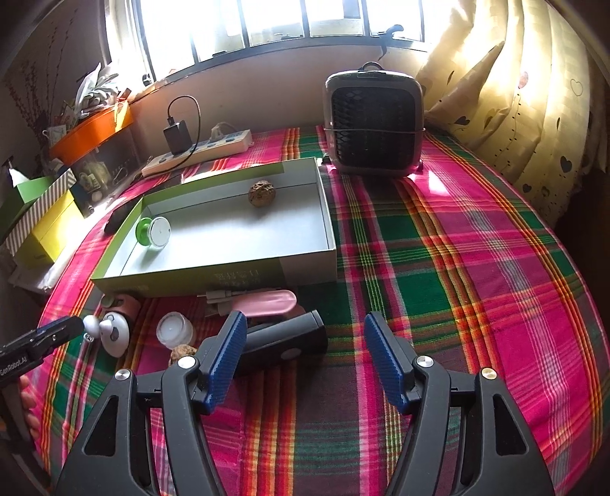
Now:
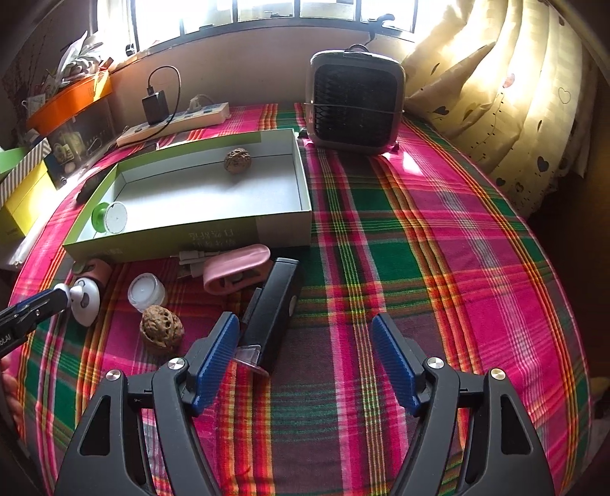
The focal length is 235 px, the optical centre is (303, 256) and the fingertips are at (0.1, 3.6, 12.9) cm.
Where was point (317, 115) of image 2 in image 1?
[337, 140]
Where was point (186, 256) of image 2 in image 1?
[213, 296]
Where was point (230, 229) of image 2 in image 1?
[256, 270]
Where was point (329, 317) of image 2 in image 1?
[355, 356]
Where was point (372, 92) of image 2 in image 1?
[390, 113]
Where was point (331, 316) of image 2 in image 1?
[357, 355]
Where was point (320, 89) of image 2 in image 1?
[338, 114]
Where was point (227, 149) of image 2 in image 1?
[250, 181]
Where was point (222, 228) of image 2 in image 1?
[247, 269]
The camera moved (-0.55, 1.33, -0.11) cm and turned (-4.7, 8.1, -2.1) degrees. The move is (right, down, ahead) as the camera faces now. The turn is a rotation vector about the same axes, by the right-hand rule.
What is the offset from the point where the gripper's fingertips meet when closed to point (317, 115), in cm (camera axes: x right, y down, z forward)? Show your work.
Same point in image 1: (337, 140)
Lens distortion: too large to triangulate
Estimated depth ≈ 24.2 cm
Right of the camera ≈ 1.6 cm
Down from the camera ≈ -16.7 cm
Offset = (right, down, depth) − fingertips = (1.6, -16.7, 24.2) − (0.1, 3.6, 12.9) = (1.5, -20.3, 11.3) cm
Is that point where the fingertips would close? no
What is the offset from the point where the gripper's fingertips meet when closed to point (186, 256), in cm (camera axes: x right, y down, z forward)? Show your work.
Same point in image 1: (213, 296)
Lens distortion: too large to triangulate
Estimated depth ≈ 15.4 cm
Right of the camera ≈ -8.4 cm
Down from the camera ≈ 0.1 cm
Offset = (right, down, depth) − fingertips = (-8.4, 0.1, 15.4) − (0.1, 3.6, 12.9) = (-8.5, -3.5, 2.5) cm
Is that point where the fingertips would close? no
